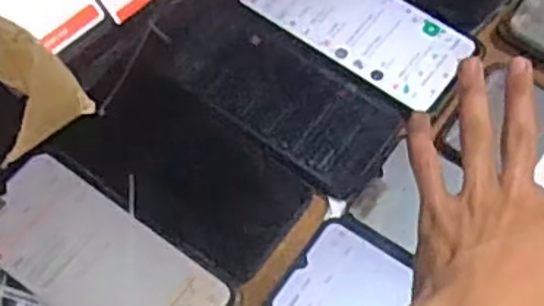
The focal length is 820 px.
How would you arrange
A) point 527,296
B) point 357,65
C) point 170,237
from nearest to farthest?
point 527,296 < point 170,237 < point 357,65

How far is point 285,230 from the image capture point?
507 mm

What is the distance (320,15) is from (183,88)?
4.35 inches

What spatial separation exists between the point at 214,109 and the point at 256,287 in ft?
0.408

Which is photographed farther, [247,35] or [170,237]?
[247,35]

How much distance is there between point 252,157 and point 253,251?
63 mm

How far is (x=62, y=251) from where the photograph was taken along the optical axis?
493mm

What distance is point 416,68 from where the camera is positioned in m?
0.548

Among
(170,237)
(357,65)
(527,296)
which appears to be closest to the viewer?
(527,296)

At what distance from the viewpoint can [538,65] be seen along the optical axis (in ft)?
1.808

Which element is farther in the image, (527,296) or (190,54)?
(190,54)

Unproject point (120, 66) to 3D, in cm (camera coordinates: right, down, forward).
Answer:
(-10.0, -5.7, 55.2)

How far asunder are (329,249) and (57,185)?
0.173 m

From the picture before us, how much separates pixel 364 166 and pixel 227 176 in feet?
0.289

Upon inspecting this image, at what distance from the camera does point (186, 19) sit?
573 mm

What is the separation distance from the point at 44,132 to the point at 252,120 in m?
0.346

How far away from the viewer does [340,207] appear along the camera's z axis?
512mm

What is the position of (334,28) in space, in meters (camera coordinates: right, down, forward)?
(0.043, -0.086, 0.568)

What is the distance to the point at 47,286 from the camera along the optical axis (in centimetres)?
48.1

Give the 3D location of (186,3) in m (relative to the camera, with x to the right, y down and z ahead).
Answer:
(-0.059, -0.104, 0.578)

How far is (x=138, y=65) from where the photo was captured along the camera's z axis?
553 millimetres

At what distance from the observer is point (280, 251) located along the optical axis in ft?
1.637

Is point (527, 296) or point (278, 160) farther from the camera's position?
point (278, 160)
